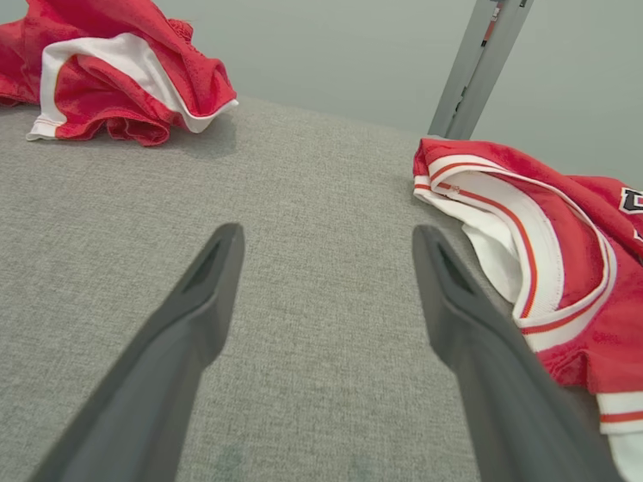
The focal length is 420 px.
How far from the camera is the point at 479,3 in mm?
585

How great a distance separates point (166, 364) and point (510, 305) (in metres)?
0.212

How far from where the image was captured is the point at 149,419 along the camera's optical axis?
0.209 ft

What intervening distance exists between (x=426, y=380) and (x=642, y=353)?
0.118 meters

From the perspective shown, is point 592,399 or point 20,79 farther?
point 20,79

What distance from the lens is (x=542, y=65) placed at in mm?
638

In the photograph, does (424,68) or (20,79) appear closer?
(20,79)

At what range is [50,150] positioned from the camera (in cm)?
27.1

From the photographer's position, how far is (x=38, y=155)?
0.265 m

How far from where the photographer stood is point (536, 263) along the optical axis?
23.0 centimetres

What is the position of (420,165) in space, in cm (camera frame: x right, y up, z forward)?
(7.0, 5.3, 29.3)

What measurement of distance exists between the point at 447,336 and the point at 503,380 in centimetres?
1.6

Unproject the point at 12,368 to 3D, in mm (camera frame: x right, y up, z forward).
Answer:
(-124, -52, 166)

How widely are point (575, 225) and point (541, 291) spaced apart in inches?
2.13

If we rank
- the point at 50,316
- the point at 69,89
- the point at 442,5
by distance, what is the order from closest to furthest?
the point at 50,316, the point at 69,89, the point at 442,5

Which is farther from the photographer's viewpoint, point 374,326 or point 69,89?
point 69,89

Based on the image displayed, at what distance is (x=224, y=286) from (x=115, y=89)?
24.6cm

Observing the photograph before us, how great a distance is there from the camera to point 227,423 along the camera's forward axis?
0.548ft

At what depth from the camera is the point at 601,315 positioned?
0.760 ft

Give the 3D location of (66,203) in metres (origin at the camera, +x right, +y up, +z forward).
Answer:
(-0.146, 0.022, 0.236)

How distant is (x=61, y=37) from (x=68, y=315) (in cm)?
20.4

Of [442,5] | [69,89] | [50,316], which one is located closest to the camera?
[50,316]

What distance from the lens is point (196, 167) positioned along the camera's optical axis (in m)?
0.282
